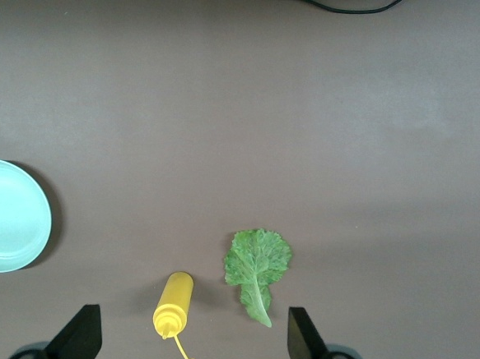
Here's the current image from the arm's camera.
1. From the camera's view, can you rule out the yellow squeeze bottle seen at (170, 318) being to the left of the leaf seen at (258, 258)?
No.
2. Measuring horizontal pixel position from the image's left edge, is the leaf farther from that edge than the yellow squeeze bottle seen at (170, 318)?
Yes.
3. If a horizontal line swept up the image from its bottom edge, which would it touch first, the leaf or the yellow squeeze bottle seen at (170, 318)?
The yellow squeeze bottle.
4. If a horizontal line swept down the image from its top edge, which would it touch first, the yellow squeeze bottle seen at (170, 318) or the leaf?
The leaf.
